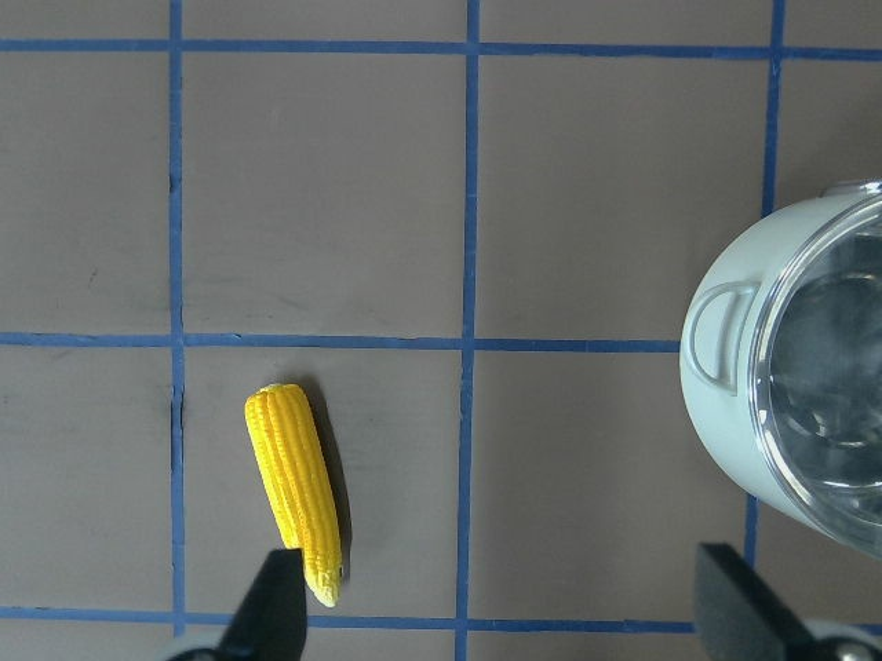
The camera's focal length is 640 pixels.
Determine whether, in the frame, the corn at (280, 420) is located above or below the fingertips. above
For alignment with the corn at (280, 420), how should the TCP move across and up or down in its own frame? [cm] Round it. left: 14 cm; down: 4 cm
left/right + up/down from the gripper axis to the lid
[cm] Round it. right: 27 cm; up: 1 cm
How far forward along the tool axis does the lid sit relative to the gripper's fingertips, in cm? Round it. 33 cm
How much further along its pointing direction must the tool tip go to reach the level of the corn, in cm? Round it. 32 cm
